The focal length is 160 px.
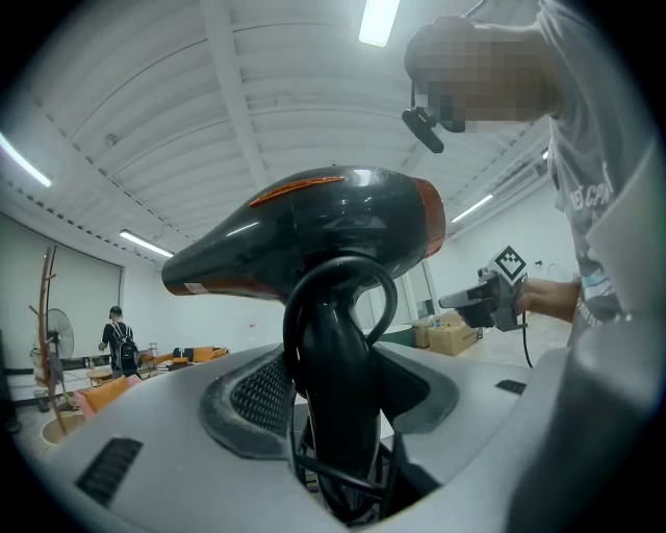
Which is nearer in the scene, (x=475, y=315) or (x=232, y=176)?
(x=475, y=315)

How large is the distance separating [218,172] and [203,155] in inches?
11.82

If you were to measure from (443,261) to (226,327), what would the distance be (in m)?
5.532

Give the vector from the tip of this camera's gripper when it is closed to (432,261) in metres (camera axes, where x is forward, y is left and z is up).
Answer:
(3.633, -2.622, 0.199)

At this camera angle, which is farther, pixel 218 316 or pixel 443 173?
pixel 218 316

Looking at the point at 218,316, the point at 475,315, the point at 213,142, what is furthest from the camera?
the point at 218,316

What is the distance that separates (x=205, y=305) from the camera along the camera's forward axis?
289.6cm

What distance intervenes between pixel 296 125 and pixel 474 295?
6.230ft

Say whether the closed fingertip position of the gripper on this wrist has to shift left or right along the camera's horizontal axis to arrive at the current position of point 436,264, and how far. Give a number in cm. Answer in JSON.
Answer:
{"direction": "right", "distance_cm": 273.9}

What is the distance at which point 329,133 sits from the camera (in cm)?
140.5

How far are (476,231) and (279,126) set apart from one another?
571.7 cm

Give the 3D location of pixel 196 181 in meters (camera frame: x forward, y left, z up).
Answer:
(1.526, 1.790, 1.128)

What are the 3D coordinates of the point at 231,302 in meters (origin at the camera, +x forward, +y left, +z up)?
(3.016, 2.179, -0.759)

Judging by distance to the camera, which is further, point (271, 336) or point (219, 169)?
point (271, 336)

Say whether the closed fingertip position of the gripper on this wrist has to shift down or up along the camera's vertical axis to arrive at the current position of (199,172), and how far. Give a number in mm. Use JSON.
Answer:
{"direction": "up", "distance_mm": 1227}

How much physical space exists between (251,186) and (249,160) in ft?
1.532

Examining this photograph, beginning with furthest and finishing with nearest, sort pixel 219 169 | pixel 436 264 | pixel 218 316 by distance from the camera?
pixel 436 264
pixel 218 316
pixel 219 169

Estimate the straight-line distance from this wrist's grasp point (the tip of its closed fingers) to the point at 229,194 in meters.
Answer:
2.654

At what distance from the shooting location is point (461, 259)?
3.756 meters

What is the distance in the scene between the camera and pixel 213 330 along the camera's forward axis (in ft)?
9.172

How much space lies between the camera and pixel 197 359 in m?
2.194

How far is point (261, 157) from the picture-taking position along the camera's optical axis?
1532 mm

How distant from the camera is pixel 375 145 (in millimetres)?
1612

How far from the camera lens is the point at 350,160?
6.022ft

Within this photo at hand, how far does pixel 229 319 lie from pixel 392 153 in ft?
13.614

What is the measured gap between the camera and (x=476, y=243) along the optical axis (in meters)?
3.799

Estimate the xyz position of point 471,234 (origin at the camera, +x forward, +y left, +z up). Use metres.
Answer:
(3.888, -4.316, 1.012)
